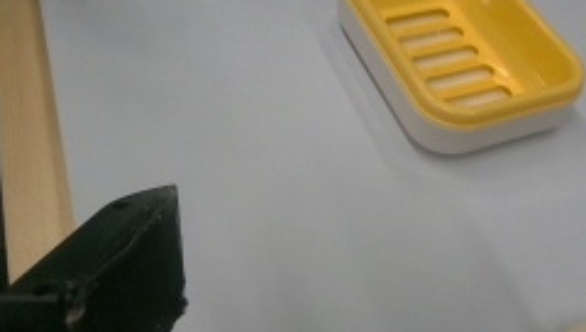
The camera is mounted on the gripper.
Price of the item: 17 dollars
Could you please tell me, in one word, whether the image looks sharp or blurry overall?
Blurry
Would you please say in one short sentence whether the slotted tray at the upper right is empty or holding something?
The visible part of the slotted tray is empty.
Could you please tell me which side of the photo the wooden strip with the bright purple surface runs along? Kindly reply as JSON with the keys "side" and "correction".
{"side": "left", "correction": "The wooden strip is a light tan colour, not bright purple."}
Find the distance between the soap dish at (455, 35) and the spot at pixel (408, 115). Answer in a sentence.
Measured point to point, the soap dish at (455, 35) and the spot at pixel (408, 115) are 8.5 cm apart.
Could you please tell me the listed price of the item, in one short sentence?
The listed price of the item is 17 dollars.
